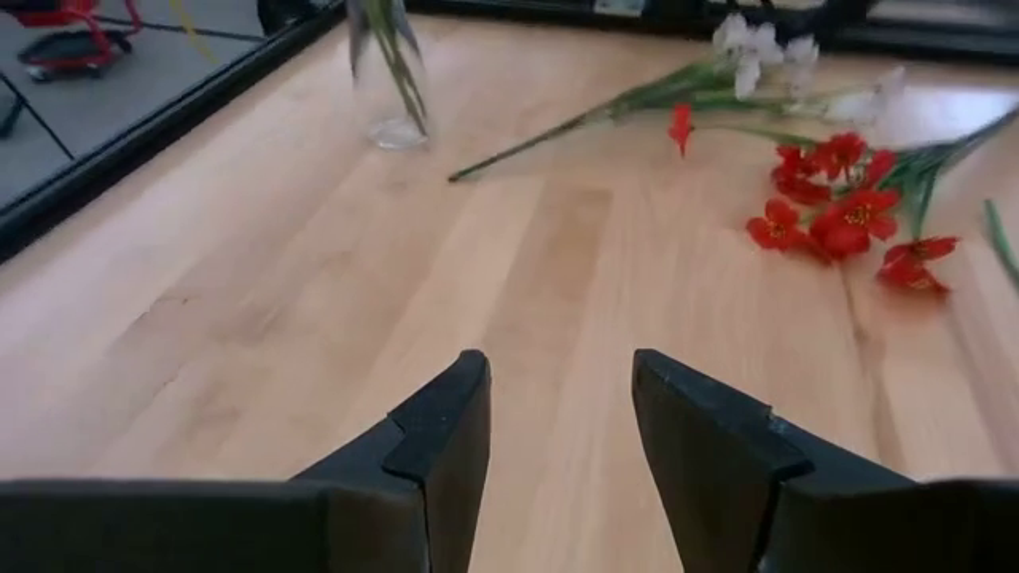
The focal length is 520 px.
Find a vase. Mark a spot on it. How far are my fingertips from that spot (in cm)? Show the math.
Where the fingertips would meet: at (561, 382), depth ~ 11.0 cm
Vase: at (387, 66), depth ~ 36.2 cm
Ahead = object depth - fingertip depth = 36.2 - 11.0 = 25.2 cm
Right of the fingertips ~ -9.9 cm
Down from the fingertips ~ -17.9 cm
Distance = sqrt(ahead**2 + right**2 + down**2) = sqrt(25.2**2 + (-9.9)**2 + (-17.9)**2) = 32.5 cm
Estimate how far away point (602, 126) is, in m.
0.42
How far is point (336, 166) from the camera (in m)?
0.38
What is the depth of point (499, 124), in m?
0.42
